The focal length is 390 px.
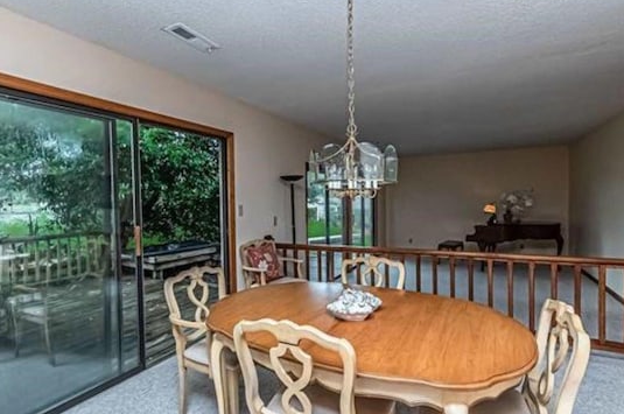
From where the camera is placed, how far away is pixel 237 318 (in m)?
2.03

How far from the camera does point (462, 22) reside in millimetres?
2401

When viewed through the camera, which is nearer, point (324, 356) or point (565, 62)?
point (324, 356)

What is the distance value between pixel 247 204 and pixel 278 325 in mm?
3007

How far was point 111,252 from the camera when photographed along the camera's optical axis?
283 cm

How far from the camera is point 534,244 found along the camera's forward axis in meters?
8.29

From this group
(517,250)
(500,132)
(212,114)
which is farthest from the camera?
(517,250)

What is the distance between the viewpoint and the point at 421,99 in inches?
166

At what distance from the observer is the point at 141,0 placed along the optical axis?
202cm

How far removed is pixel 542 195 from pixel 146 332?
798cm

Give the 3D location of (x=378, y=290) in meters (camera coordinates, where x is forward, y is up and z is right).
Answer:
(2.62, -0.55, 0.43)

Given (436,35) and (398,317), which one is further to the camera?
(436,35)

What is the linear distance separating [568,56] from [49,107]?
3669 mm

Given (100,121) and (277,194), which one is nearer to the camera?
(100,121)

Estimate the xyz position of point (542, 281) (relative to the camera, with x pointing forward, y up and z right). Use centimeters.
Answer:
(640, -115, 357)

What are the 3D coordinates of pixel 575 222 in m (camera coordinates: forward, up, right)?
(7.71, -0.27, 4.91)

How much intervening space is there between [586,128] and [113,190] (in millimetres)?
6637

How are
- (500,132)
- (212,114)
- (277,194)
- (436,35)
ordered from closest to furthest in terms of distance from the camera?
1. (436,35)
2. (212,114)
3. (277,194)
4. (500,132)

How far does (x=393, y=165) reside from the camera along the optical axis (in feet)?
8.26

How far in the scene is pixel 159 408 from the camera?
8.21 feet

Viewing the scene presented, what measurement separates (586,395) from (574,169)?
20.2 ft

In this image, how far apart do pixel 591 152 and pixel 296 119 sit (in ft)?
15.9

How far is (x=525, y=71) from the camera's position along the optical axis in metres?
3.36
